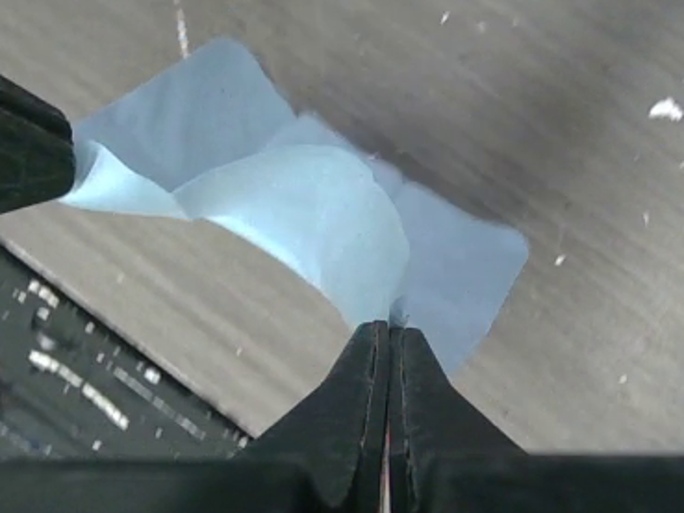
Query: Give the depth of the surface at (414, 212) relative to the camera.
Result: 0.263 m
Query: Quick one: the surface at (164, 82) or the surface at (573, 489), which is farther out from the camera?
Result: the surface at (164, 82)
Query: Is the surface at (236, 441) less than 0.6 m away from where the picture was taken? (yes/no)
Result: yes
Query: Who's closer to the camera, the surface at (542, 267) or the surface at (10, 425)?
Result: the surface at (542, 267)
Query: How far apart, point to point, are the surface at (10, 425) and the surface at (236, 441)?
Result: 0.099 m
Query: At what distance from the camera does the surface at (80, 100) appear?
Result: 0.290 m
